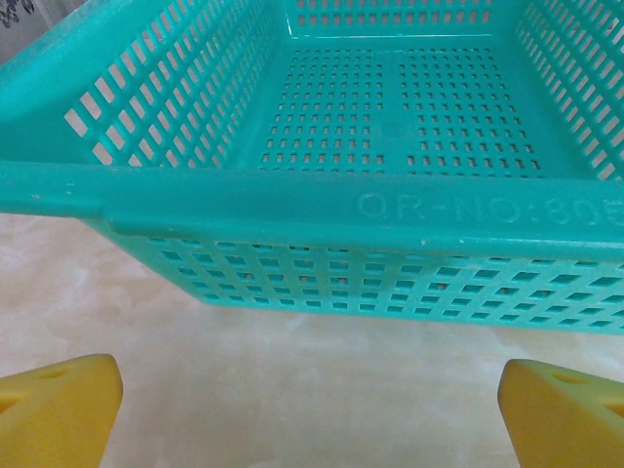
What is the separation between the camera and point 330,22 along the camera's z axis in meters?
0.339

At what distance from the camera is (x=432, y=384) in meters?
0.150

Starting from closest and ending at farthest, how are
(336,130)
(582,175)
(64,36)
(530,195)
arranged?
(530,195)
(64,36)
(582,175)
(336,130)

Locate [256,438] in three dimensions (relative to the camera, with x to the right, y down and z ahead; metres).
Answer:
(-0.018, 0.074, 0.141)

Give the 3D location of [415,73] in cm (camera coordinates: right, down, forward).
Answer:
(8.7, -12.8, 29.9)

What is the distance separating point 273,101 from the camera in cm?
28.3

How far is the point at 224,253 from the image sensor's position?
0.114 metres

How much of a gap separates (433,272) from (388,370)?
62 millimetres

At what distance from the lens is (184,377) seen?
6.23 inches

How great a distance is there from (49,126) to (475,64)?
0.975 ft

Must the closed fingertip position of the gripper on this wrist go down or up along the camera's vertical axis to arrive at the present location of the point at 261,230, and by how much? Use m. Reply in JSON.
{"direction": "up", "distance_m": 0.036}

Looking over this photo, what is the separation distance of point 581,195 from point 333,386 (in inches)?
4.44

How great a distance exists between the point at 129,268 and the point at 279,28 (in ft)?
0.843

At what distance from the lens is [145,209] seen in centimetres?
7.8

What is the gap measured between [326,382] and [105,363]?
8.9cm

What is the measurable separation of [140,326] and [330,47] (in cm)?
28.2

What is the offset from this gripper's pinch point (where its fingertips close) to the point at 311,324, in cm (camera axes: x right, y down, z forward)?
(0.2, 0.4, 7.7)

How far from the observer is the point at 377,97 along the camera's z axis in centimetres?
28.1

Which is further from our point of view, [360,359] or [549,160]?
[549,160]

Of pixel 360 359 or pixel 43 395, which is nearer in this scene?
pixel 43 395

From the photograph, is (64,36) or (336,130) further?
(336,130)

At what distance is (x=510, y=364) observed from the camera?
0.091 metres

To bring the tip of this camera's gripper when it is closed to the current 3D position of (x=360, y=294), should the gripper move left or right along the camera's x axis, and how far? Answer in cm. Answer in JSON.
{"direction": "right", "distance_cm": 1.9}

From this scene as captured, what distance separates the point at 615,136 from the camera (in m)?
0.191

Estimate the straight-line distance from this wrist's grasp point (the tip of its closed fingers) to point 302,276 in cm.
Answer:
3.9

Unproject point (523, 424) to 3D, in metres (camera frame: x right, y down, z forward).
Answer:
(0.049, 0.042, 0.085)

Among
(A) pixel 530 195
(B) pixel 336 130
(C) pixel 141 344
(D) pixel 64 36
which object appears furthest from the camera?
(B) pixel 336 130
